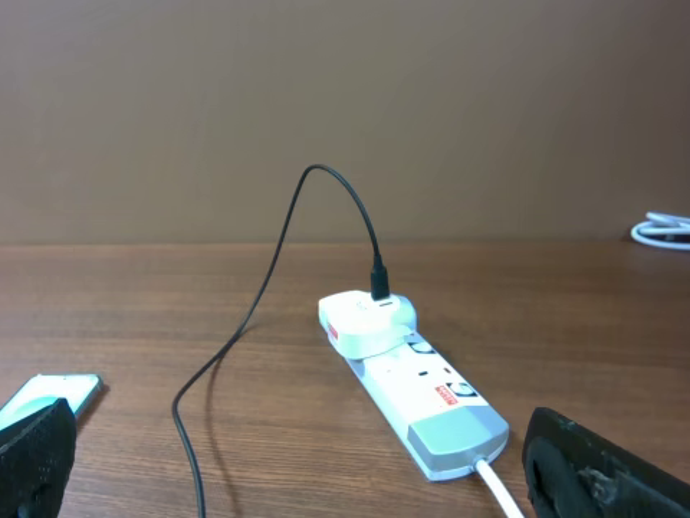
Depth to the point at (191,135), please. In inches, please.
Roughly 23.2 in from the viewpoint.
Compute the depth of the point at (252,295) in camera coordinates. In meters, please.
About 0.511 m.
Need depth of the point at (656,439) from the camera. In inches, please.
The depth is 12.8 in.
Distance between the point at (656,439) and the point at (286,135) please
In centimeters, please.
approx 46.8 cm
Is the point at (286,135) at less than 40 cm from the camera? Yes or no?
No.
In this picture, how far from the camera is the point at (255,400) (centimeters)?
Looks like 36.2 cm.
